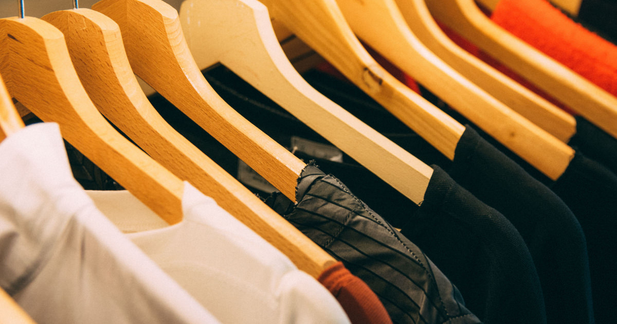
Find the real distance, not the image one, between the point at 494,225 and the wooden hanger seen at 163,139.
Approximately 0.119 m.
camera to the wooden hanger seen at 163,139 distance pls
Maybe 0.149 m.
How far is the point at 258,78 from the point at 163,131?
Best guess: 0.058 m.
